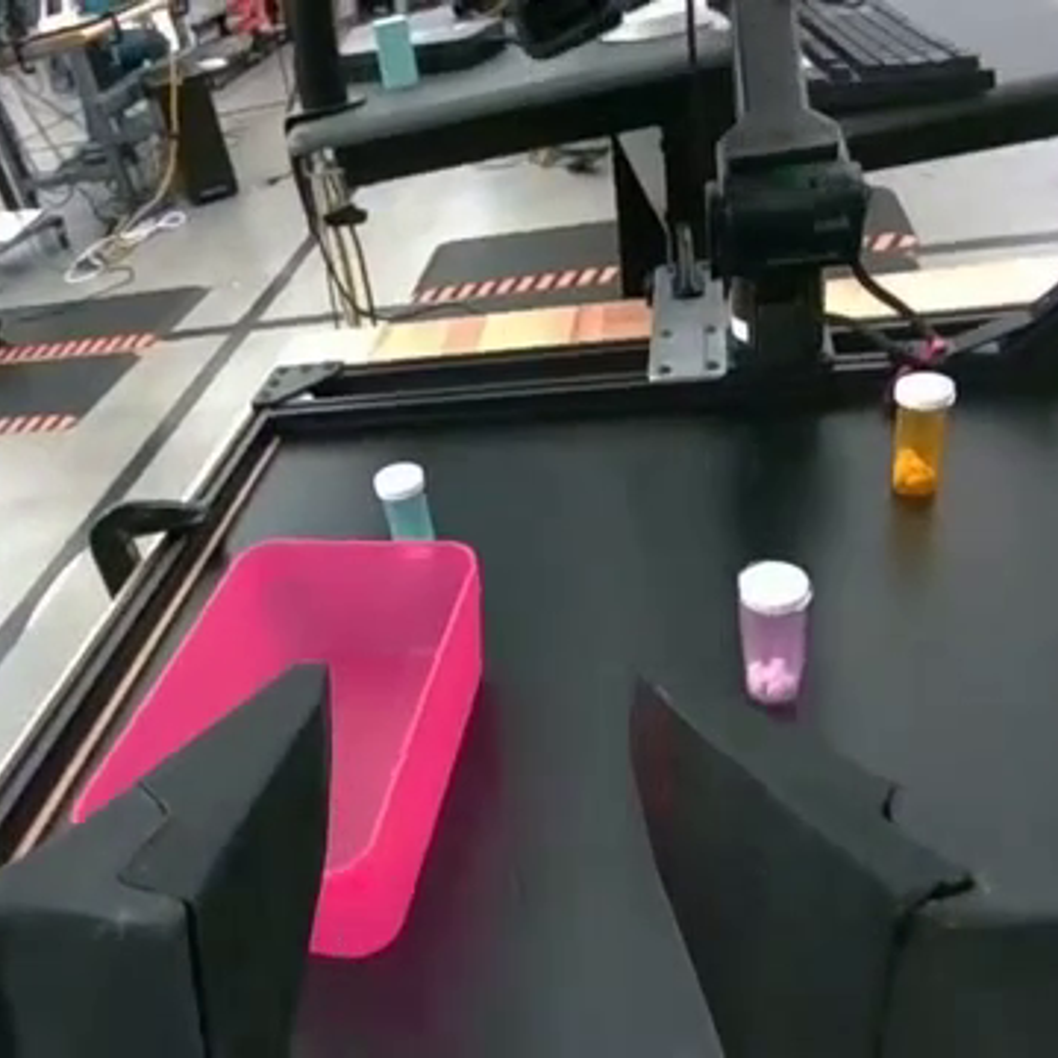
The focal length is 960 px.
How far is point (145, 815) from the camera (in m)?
0.07
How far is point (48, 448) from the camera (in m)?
2.73
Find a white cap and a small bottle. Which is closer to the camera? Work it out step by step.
White cap: at (774, 583), depth ≈ 38.6 cm
Small bottle: at (924, 392), depth ≈ 48.4 cm
Comparison: 38.6 < 48.4
Closer: white cap
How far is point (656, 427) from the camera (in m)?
0.62
